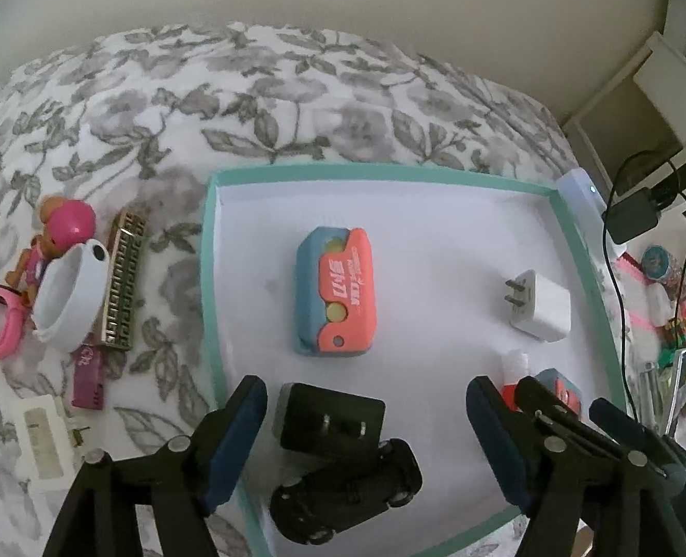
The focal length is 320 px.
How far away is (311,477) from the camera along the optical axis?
12.2cm

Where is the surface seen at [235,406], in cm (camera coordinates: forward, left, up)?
(9.1, 3.5, -4.0)

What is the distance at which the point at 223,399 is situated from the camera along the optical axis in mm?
130

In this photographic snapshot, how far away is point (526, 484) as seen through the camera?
0.185 feet

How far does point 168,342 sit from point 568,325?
0.265 metres

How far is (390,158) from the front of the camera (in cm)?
24.3

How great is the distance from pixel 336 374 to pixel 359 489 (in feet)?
0.212

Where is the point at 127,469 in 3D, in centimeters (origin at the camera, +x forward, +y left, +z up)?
(6.0, 6.0, -5.0)

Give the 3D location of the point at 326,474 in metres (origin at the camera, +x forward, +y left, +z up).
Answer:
(0.124, 0.009, -0.089)

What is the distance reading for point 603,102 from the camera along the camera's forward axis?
36.4 centimetres

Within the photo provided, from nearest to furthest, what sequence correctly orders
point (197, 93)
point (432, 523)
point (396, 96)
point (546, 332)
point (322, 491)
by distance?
1. point (322, 491)
2. point (432, 523)
3. point (546, 332)
4. point (197, 93)
5. point (396, 96)

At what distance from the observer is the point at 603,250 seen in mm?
256

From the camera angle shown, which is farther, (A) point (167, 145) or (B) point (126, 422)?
(A) point (167, 145)

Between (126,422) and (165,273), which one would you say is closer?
(126,422)

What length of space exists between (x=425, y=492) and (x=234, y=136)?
0.274 meters

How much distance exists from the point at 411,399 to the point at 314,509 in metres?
0.085

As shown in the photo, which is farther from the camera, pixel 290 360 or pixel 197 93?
pixel 197 93

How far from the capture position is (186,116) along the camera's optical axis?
0.695ft

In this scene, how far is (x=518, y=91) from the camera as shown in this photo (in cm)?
41.7

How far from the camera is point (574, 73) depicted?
35.3 centimetres

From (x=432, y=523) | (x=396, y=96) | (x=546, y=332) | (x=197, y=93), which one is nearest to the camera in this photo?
(x=432, y=523)

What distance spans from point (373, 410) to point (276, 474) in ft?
0.247

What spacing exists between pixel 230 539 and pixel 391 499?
0.092 meters
